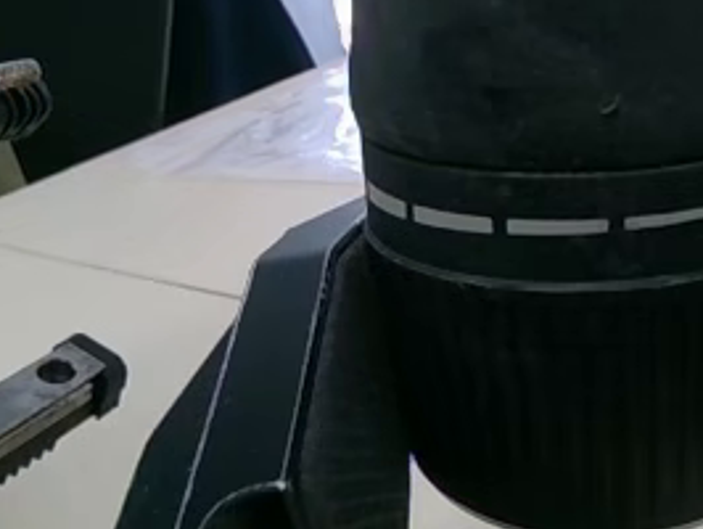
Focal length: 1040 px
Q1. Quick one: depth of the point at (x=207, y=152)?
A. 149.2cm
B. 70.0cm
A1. B.

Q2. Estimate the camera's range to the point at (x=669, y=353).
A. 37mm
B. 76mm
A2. B.

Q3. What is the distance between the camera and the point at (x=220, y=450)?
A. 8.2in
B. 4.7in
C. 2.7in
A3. C.

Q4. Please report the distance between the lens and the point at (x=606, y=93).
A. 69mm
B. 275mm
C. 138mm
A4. A.

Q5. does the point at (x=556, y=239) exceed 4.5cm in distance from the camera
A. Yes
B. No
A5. A.

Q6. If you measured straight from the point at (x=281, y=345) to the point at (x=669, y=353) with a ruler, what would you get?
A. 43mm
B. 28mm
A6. B.

